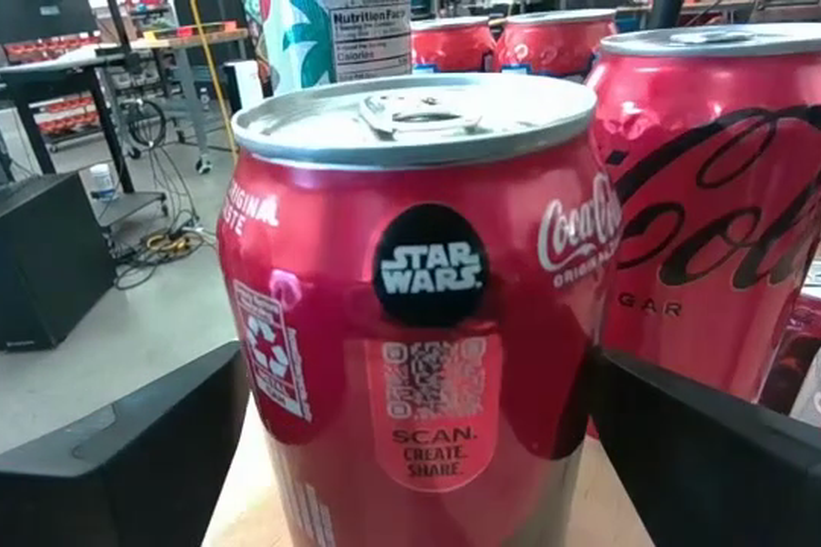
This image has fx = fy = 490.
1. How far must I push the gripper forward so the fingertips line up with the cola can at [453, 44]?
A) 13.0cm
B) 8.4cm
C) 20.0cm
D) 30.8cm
C)
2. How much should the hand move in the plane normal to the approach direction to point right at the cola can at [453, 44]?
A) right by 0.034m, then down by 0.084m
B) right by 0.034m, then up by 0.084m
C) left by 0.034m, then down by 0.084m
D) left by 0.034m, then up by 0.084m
B)
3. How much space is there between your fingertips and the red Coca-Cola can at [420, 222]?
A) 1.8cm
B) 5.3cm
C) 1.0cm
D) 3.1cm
B)
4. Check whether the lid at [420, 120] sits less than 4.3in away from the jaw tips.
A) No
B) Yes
B)
